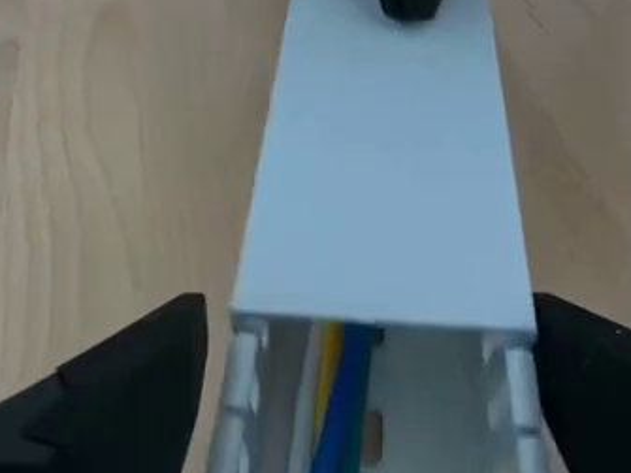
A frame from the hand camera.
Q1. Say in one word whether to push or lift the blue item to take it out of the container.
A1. Lift

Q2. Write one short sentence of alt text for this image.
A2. A partly open white container holding colourful long, thin items sits on a pale wooden surface between two black gripper fingers.

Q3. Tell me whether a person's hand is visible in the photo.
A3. No, there is no hand in view.

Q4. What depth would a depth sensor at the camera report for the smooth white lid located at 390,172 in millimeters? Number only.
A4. 111

